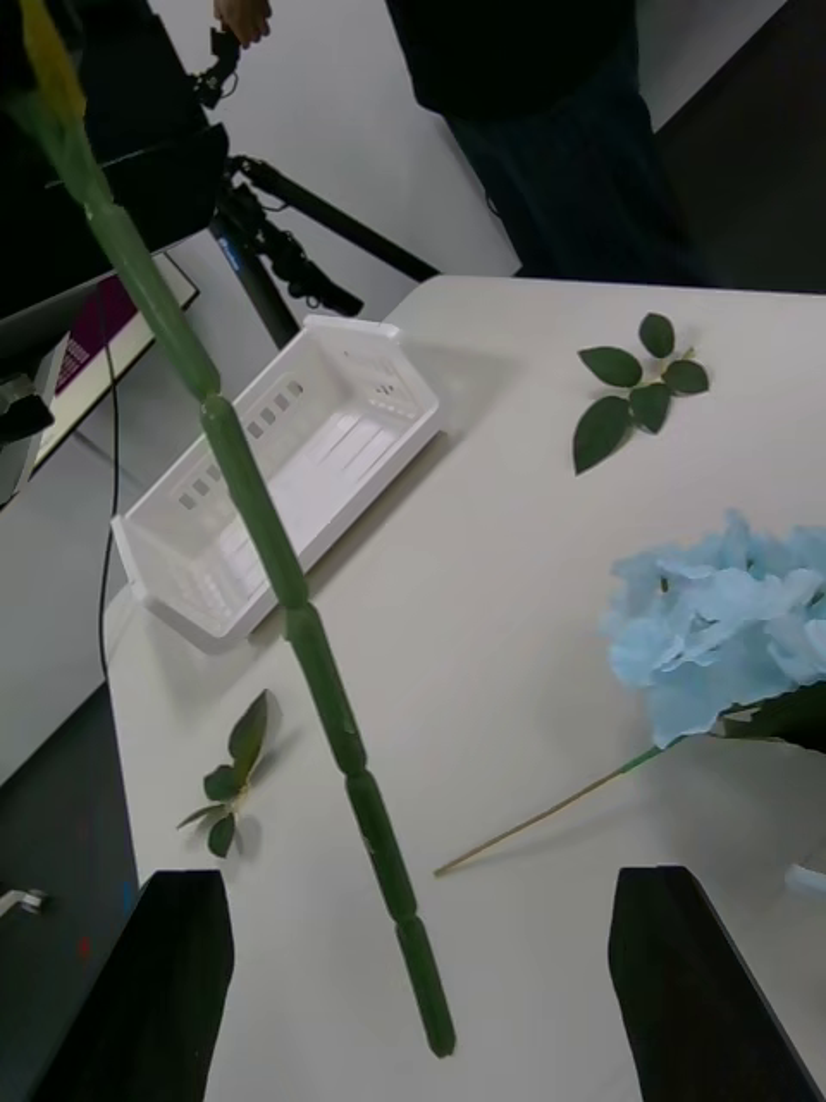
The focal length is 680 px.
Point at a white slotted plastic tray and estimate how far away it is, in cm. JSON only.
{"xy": [336, 415], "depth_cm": 88.2}
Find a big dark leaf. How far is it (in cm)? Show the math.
Location: (603, 426)
Edge pixels: (573, 457), (627, 403)
Size in pixels = √((627 - 573)² + (457 - 403)²) = 76 px
Physical size ≈ 6.1 cm
Depth = focal length × physical size / size in pixels = 680 × 6.1 / 76 = 54.6 cm
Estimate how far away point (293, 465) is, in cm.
87.6
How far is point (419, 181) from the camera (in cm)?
225.7
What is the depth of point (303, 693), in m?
0.598
